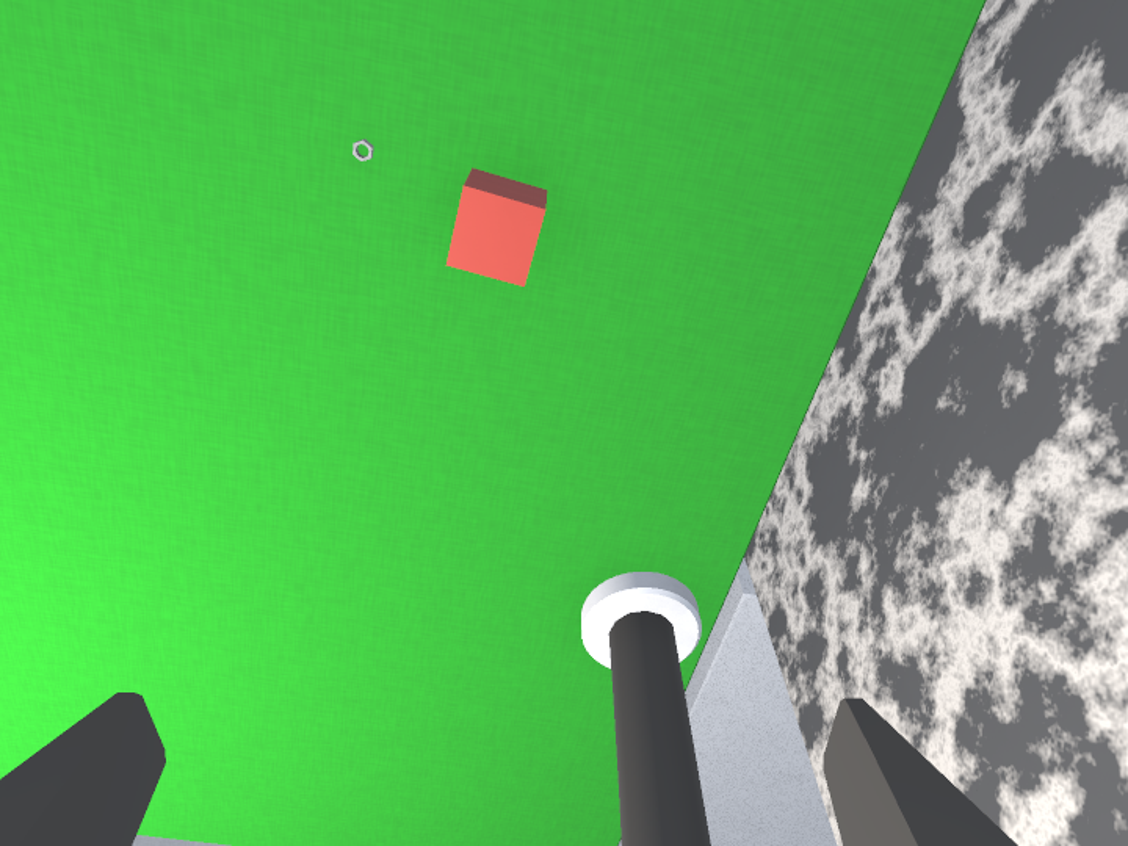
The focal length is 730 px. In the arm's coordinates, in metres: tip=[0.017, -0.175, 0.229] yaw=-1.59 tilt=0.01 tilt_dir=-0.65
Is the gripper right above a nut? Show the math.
Nut: pixel (356, 149)
Going straight down, the gripper lands at: (541, 215)
Offset right in the picture ≈ -0.098 m
Offset up in the picture ≈ 0.024 m
Picture right, in the arm's axes = (cos(yaw), sin(yaw)) = (cos(-1.59), sin(-1.59)) = (-0.019, -1.000)
Picture up, in the arm's axes = (-sin(yaw), cos(yaw)) = (1.000, -0.019)
Move = offset right · picture right + offset up · picture up = -0.098 · (-0.019, -1.000) + 0.024 · (1.000, -0.019) = (0.026, 0.098) m
New position = tip + move = (0.017, -0.175) + (0.026, 0.098) = (0.043, -0.077) m
Distance to move = √(0.026² + 0.098²) = 0.101 m
Lined up (within 0.02 m)? 0.101 ≥ 0.02, so no
